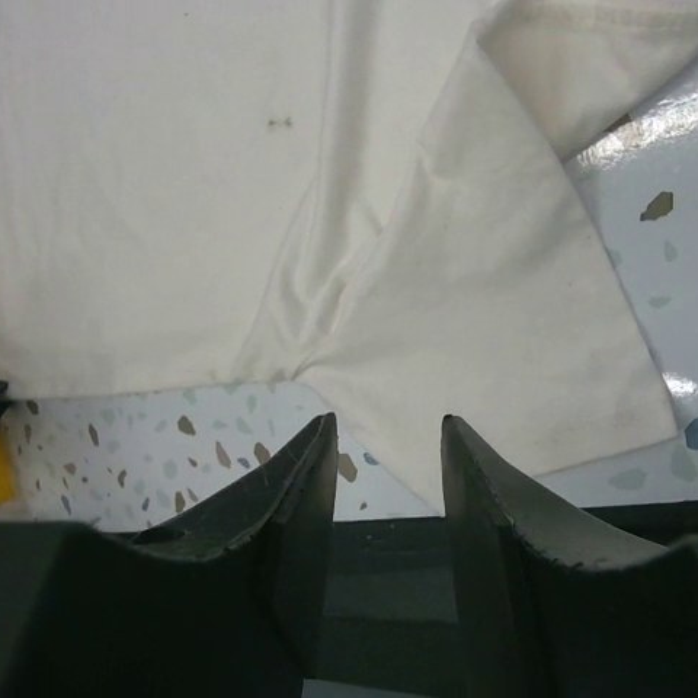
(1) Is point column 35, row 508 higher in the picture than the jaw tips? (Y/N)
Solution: N
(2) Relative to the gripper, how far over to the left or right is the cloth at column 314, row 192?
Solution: 1.7 in to the left
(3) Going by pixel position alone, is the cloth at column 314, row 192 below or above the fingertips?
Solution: above
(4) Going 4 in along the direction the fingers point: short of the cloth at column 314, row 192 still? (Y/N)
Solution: Y
